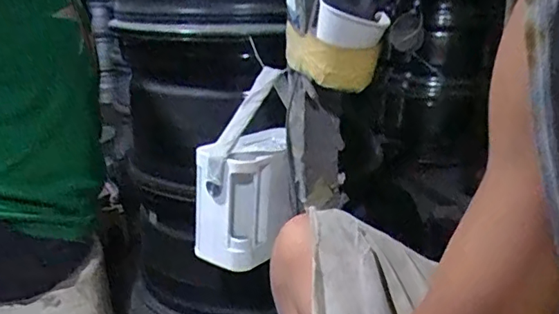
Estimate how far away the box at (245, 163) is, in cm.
77.7
